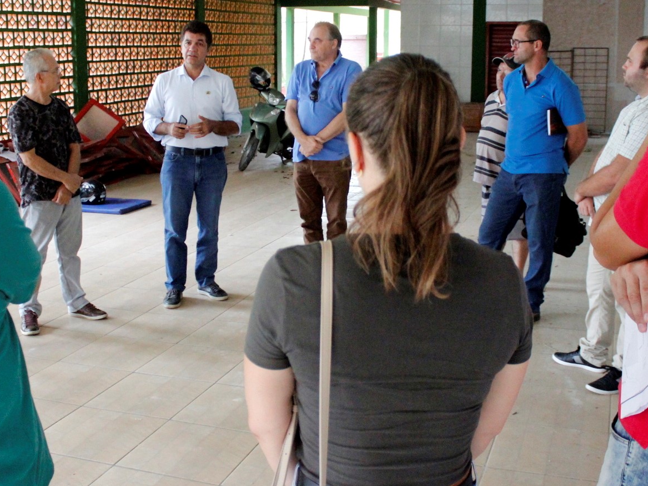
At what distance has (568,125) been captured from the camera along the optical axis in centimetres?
443

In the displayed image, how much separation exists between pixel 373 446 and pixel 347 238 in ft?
1.06

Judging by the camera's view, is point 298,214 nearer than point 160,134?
No

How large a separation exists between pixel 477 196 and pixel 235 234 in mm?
3105

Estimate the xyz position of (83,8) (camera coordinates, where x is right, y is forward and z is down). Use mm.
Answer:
(-2962, 9945, -2887)

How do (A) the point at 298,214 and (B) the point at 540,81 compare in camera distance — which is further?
(A) the point at 298,214

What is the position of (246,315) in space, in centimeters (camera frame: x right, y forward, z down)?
(-46, 492, 44)

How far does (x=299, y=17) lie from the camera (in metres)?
23.2

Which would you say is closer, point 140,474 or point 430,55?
point 140,474

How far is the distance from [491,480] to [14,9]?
7.75 metres

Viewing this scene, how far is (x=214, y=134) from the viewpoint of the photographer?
5031mm

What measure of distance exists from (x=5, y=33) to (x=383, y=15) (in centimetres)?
1700

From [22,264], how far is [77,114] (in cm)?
860

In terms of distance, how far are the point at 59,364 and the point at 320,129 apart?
2183 mm

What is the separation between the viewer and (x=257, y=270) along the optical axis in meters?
5.94

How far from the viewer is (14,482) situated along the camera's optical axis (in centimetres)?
148

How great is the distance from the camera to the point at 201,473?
312cm

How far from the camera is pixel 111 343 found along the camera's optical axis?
14.7 feet

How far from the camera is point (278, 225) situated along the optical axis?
7474 millimetres

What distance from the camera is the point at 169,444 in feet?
11.0

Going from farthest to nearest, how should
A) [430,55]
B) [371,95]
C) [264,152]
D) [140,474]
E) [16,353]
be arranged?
[430,55] → [264,152] → [140,474] → [16,353] → [371,95]

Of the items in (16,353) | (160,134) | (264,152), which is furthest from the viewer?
(264,152)

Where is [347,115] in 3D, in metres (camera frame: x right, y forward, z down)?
(0.04, 1.29, -0.20)
